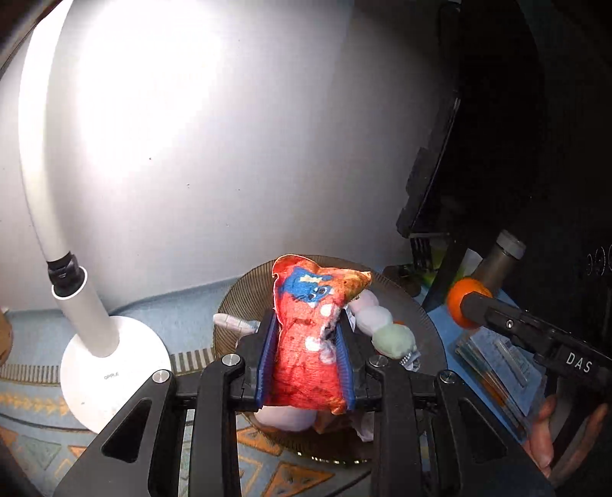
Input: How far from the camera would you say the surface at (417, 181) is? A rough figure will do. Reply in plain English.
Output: The surface at (417, 181) has a depth from the camera of 24 centimeters.
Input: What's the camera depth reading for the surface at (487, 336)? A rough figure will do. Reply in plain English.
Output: The surface at (487, 336) is at a depth of 35 centimeters.
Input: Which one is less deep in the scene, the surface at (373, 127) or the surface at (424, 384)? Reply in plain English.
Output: Out of the surface at (373, 127) and the surface at (424, 384), closest to the camera is the surface at (424, 384).
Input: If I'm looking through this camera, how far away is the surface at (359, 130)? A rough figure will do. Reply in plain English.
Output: The estimated depth of the surface at (359, 130) from the camera is 26 centimeters.
